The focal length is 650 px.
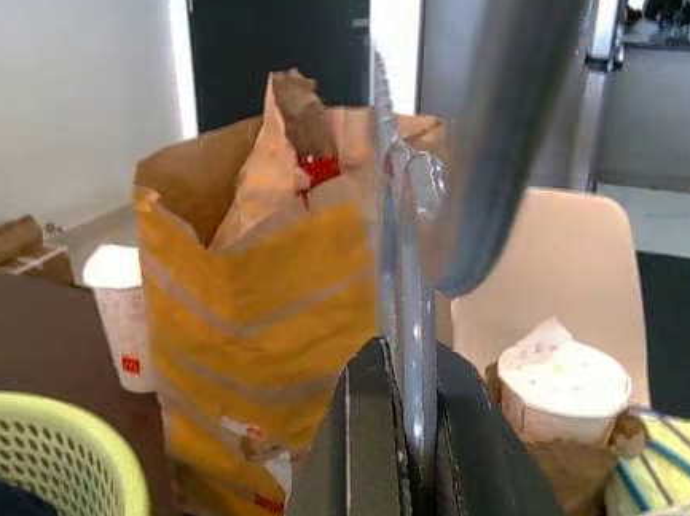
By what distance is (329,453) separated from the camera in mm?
76

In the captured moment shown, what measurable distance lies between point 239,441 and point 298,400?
2.09 inches

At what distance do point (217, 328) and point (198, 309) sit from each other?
0.045 ft

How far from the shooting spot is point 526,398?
15.82 inches

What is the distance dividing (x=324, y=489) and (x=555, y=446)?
361mm

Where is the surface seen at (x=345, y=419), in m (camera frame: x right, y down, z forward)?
(0.000, 0.020, 0.079)

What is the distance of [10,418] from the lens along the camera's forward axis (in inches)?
17.19

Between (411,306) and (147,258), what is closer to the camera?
(411,306)

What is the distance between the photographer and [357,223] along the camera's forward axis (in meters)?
0.320

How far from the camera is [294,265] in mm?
305

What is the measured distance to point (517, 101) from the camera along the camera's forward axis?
0.186ft

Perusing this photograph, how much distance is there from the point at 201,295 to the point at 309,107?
18.2 cm

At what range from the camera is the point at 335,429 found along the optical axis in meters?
0.079

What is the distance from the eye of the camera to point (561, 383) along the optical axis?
1.346 ft

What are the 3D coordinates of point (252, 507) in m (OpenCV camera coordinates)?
(-0.059, 0.159, 0.411)

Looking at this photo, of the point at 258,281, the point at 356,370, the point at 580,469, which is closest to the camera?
the point at 356,370

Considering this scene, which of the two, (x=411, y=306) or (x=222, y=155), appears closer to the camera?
(x=411, y=306)

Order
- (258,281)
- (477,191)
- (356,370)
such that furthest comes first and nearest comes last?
(258,281), (356,370), (477,191)

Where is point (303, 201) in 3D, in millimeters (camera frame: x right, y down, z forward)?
(-20, -27, 304)

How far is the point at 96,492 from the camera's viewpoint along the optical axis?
38.6 cm

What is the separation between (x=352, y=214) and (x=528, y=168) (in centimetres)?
25.6

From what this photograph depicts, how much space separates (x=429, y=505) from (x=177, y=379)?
1.025ft

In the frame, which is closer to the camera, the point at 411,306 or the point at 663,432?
the point at 411,306
